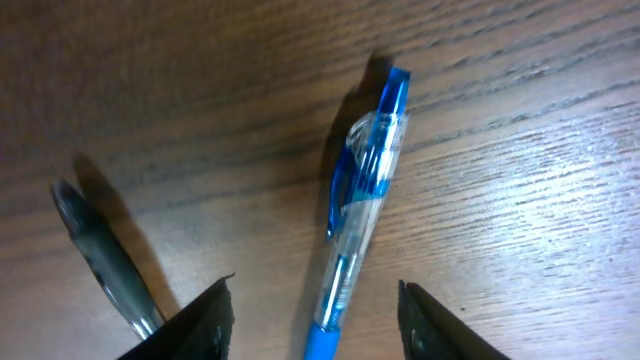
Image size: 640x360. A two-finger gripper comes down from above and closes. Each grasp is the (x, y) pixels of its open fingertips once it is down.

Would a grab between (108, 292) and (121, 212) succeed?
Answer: No

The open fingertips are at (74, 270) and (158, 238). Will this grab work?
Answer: Yes

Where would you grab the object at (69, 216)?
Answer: [[81, 264], [155, 250]]

